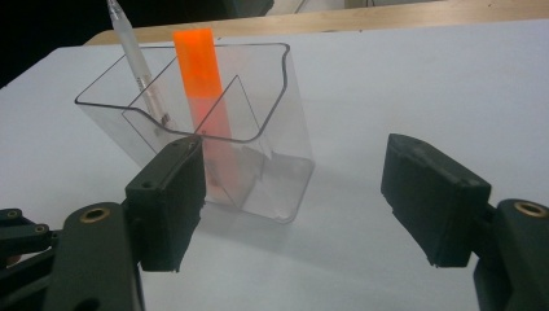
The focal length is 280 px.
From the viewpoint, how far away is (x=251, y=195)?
0.179 m

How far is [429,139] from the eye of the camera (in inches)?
8.43

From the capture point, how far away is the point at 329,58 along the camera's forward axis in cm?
31.5

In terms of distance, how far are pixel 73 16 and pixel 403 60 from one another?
1.065 m

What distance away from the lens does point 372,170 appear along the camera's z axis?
0.208 metres

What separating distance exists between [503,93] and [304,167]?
17.4 cm

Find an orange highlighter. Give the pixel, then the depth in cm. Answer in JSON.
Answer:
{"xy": [197, 71], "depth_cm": 16.9}

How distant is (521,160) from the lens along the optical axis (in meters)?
0.186

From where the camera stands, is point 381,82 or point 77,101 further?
point 381,82

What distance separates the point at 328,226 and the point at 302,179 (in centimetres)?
3.7

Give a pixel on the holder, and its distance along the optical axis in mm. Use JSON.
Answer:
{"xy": [259, 136], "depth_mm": 133}

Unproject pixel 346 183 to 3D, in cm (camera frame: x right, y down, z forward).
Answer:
(5.3, 2.1, 20.7)

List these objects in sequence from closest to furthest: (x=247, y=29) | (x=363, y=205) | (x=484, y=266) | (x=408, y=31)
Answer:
(x=484, y=266) < (x=363, y=205) < (x=408, y=31) < (x=247, y=29)

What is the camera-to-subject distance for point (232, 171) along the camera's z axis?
16.3 centimetres

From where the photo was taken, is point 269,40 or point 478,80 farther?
point 269,40

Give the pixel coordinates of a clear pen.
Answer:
(134, 58)

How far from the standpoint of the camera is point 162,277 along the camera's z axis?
0.193 m

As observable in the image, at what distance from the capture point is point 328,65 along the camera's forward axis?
0.308m

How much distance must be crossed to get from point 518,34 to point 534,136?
0.133 meters

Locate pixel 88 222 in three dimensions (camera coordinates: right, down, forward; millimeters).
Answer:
(-43, 16, 65)
